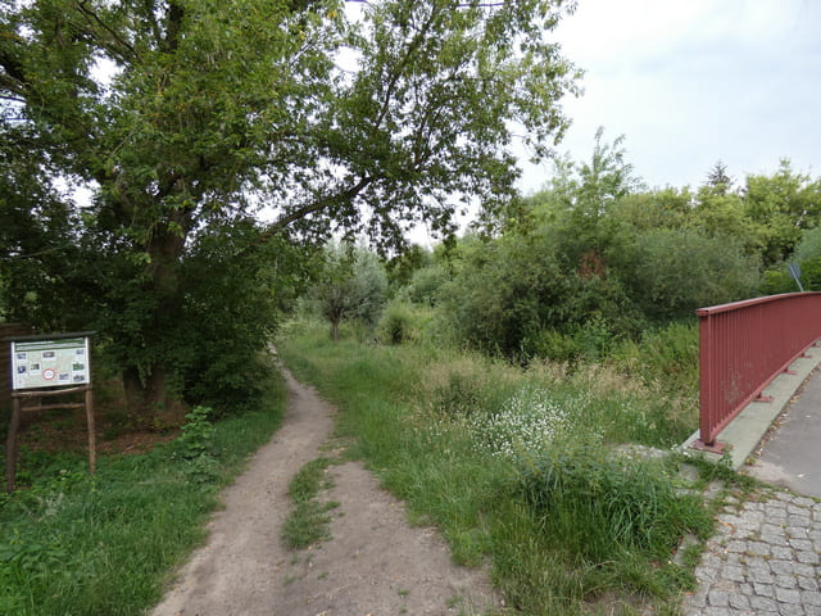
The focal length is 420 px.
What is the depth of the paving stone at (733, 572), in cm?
257.9
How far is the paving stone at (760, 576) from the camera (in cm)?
255.3
